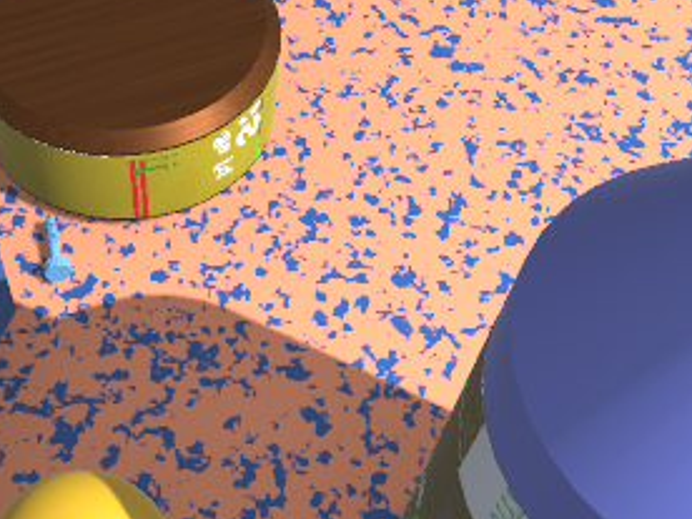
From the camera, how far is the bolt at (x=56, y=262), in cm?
25.9
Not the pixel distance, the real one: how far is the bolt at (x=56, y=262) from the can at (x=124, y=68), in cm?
5.2
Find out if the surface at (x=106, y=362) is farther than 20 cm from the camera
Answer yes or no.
Yes.
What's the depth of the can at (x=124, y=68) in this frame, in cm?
26.2
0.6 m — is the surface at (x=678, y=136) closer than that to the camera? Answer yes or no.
Yes.
